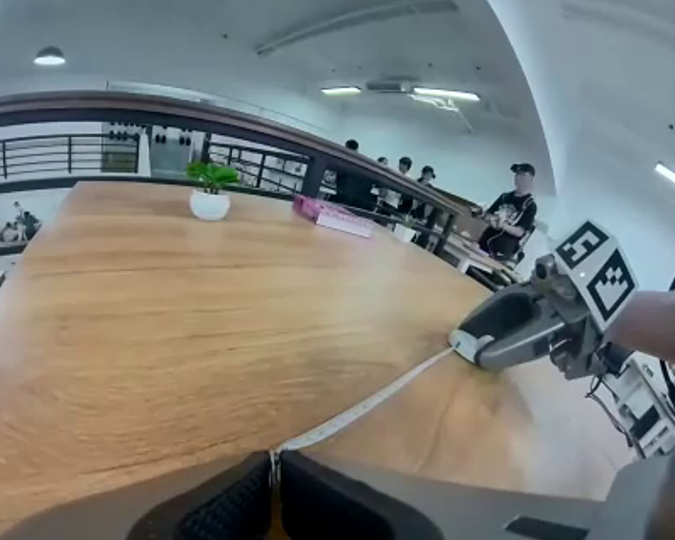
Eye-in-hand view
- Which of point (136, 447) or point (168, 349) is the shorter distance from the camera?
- Going with point (136, 447).
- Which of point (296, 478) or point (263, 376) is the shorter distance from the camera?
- Going with point (296, 478).
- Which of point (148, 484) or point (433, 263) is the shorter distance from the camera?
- Going with point (148, 484).
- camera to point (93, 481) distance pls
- 4.7 centimeters.
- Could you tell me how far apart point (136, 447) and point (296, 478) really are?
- Looks like 7.2 centimeters.
